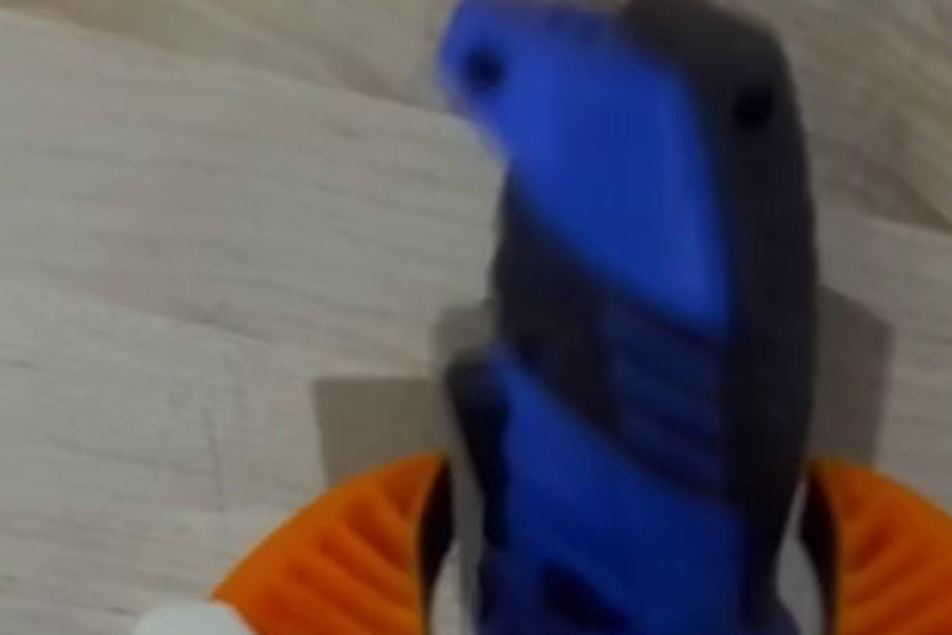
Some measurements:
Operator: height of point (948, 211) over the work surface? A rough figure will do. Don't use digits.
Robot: zero centimetres
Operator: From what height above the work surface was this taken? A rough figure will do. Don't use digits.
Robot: eighteen centimetres
